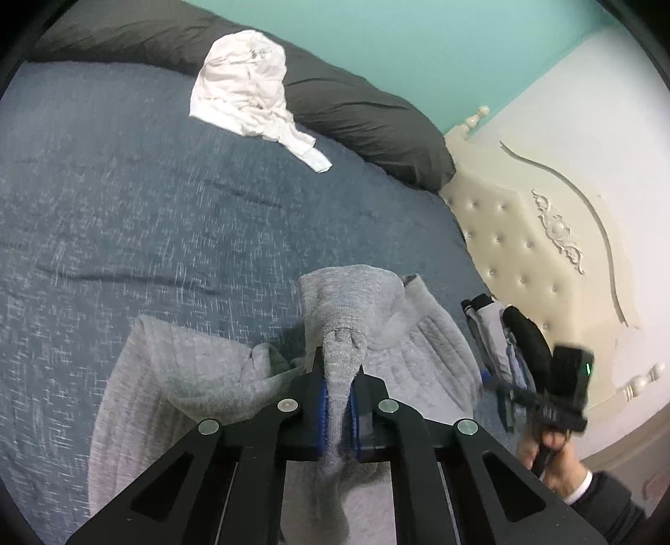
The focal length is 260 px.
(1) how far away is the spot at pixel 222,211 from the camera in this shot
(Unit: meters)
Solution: 0.304 m
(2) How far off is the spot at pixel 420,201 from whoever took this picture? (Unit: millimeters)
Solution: 902 mm
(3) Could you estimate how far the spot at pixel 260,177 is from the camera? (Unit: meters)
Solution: 0.397 m
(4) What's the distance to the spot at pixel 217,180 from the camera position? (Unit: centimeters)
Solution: 32.6 cm
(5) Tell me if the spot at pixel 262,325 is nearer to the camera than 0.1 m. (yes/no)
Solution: No
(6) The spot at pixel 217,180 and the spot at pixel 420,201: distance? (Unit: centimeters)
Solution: 77.3 cm
